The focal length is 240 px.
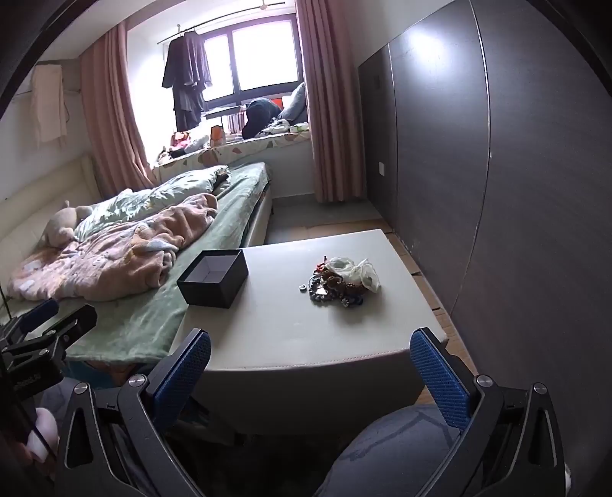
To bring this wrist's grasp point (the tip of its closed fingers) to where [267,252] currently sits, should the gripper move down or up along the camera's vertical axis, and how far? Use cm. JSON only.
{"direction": "up", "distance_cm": 6.3}

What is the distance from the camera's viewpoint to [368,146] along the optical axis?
1633mm

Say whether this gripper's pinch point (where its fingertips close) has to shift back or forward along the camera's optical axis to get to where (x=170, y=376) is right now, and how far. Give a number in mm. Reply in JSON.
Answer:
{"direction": "back", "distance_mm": 61}

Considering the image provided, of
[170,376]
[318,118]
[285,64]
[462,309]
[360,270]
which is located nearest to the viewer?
[170,376]

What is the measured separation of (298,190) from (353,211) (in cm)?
53.7

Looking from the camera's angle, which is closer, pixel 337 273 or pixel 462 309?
pixel 337 273

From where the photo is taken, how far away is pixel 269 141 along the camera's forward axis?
1.72 meters

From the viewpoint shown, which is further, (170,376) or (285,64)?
(285,64)

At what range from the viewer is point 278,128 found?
70.11 inches

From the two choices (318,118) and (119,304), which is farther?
(318,118)

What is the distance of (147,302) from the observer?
445 mm

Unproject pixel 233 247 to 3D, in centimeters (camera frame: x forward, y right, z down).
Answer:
(76.9, -25.6, -5.2)

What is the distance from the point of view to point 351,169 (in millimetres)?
1780

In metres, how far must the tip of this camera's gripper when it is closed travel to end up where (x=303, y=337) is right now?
0.22

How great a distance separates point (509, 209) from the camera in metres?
0.44

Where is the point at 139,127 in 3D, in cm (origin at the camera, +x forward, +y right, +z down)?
(150.4, -159.6, -127.8)

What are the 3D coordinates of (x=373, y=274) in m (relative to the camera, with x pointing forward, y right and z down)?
(0.411, 0.115, 0.020)

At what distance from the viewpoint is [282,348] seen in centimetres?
32.5

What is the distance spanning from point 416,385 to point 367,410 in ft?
0.39

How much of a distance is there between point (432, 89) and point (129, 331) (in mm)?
1197

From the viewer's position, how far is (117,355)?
1.034 ft

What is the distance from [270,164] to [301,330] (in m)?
1.78

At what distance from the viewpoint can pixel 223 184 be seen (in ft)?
3.71

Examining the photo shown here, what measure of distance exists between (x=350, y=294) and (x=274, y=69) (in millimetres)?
2910

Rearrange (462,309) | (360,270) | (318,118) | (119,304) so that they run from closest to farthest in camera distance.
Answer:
(360,270) → (119,304) → (462,309) → (318,118)

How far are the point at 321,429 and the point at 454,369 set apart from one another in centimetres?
52.6

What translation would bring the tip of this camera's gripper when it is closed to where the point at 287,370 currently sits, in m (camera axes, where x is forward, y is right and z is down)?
(0.164, -0.030, 0.107)
